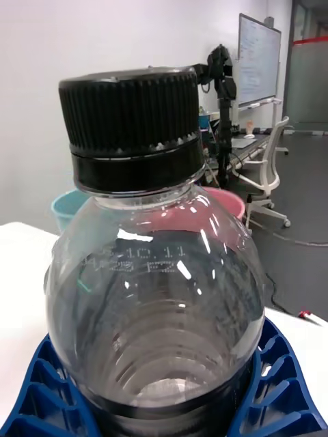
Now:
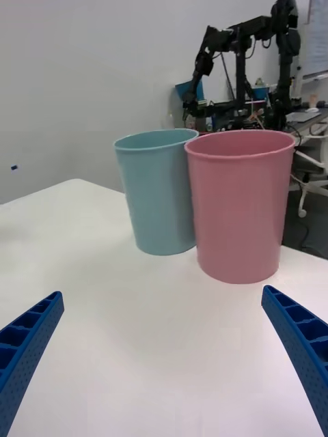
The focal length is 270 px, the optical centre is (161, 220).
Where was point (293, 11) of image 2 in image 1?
[227, 61]
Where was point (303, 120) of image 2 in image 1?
[243, 146]
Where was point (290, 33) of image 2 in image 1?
[227, 81]
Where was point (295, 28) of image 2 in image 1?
[231, 76]
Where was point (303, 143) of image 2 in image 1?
[244, 167]
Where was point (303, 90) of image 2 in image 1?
[240, 116]
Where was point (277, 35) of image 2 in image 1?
[214, 81]
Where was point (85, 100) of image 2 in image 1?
[25, 131]
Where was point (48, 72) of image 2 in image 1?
out of view
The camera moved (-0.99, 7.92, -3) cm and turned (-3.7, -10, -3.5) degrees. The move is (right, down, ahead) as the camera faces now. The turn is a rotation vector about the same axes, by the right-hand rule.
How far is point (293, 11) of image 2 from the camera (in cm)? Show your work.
Same point in image 1: (227, 61)
Lens distortion: too large to triangulate
Depth by eye ≈ 73.3 cm
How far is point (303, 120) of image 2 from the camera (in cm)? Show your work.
Same point in image 1: (243, 146)
Lens distortion: small
Without the rotation = (243, 146) rotated by (3.7, 10, 3.5) degrees = (306, 128)
Parallax in y = 128 − 120 = 8 px, too small to triangulate
Depth by eye ≈ 207.6 cm
